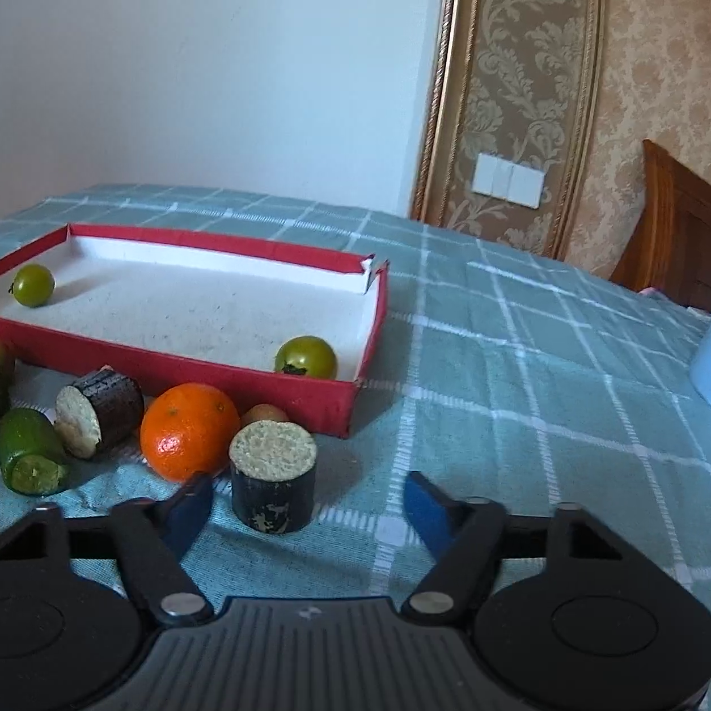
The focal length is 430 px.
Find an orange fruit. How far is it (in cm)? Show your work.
Pixel: (187, 431)
Edge pixels: (171, 481), (205, 385)
Span in the image = √((205 − 171)² + (481 − 385)²) = 102 px
Real span ≈ 4.3 cm
Distance = focal length × real span / span in the image = 430 × 4.3 / 102 = 18.1 cm
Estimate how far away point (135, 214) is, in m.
0.541
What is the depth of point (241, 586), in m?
0.144
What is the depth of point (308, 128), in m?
0.817
